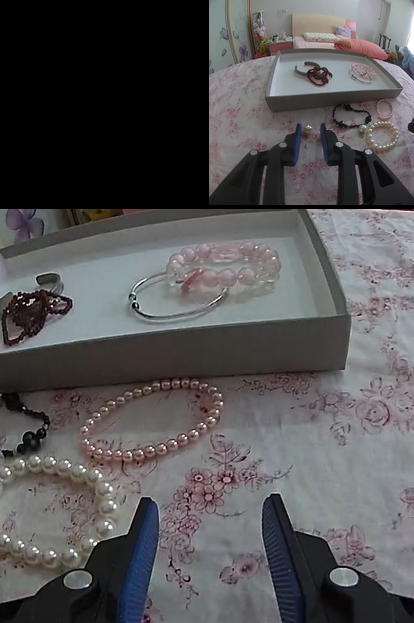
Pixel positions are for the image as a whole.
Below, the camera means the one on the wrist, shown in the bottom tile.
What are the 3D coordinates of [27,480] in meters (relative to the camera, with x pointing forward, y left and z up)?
(0.175, 0.091, -0.033)

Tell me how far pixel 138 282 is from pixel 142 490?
0.617ft

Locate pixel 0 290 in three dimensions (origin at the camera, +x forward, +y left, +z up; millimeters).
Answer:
(344, 220, 133)

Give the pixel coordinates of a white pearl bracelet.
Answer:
(47,505)

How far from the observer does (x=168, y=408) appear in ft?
0.625

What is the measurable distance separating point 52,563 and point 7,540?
0.028m

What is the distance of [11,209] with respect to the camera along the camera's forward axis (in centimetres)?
141.9

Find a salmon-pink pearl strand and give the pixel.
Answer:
(151, 422)

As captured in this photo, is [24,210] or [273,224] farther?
[24,210]

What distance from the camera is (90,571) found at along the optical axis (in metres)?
0.081

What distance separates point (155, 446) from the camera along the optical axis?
177 millimetres

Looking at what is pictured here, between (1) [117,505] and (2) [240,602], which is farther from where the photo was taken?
(1) [117,505]

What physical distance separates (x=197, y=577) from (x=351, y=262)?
25.1 cm

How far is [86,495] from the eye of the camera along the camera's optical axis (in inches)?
6.46

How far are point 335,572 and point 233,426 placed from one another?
11.1cm

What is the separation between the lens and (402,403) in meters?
0.168

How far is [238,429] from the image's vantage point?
0.175 metres

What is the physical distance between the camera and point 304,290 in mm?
240

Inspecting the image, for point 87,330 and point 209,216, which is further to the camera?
point 209,216
